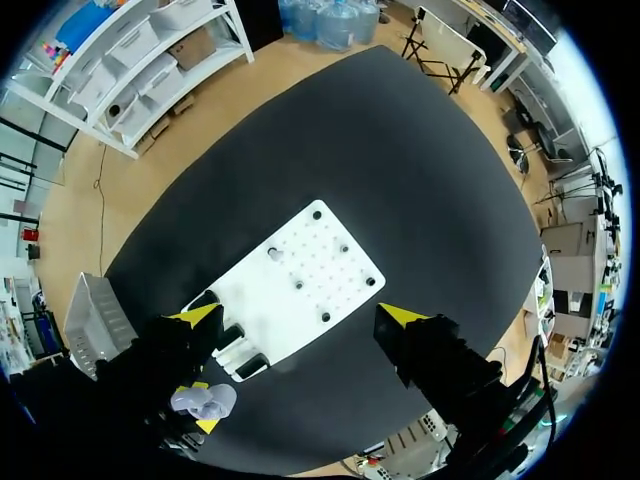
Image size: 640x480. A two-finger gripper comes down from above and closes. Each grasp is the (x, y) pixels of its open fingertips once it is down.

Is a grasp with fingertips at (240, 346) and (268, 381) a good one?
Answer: Yes

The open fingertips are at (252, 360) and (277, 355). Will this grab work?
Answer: No

